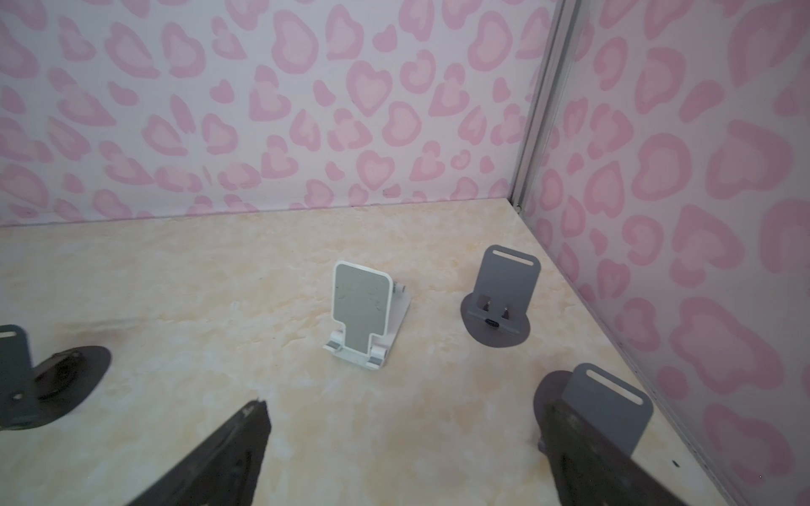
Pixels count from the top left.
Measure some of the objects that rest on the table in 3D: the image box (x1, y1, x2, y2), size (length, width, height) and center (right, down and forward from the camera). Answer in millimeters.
- white phone stand: [324, 261, 411, 370], [101, 67, 94], [-39, 50, 319] mm
- gray phone stand: [460, 245, 541, 347], [173, 71, 94], [138, 20, 357] mm

